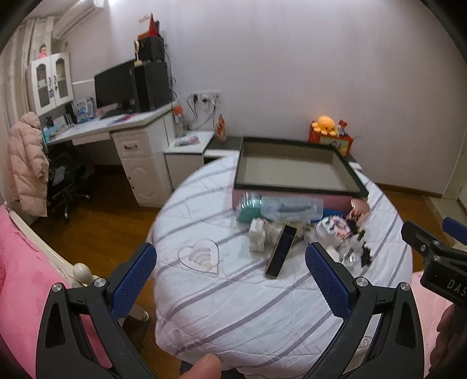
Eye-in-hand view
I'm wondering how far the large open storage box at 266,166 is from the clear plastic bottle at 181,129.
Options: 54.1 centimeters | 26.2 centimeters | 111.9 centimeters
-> 111.9 centimeters
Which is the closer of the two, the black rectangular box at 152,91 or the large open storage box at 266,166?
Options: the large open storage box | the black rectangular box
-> the large open storage box
